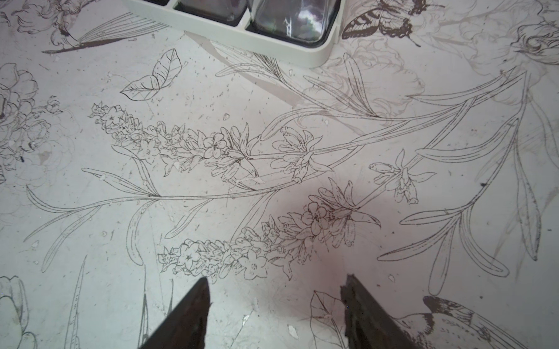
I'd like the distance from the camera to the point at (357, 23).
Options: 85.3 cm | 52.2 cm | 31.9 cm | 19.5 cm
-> 19.5 cm
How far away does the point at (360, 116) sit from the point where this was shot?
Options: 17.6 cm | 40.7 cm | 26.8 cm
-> 17.6 cm
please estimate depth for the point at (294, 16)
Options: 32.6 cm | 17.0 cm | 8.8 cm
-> 17.0 cm
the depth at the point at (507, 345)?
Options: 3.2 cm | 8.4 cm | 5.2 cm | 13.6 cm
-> 13.6 cm
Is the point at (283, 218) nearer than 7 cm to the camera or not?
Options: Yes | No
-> No
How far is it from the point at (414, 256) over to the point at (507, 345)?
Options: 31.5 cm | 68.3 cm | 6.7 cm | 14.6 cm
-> 6.7 cm
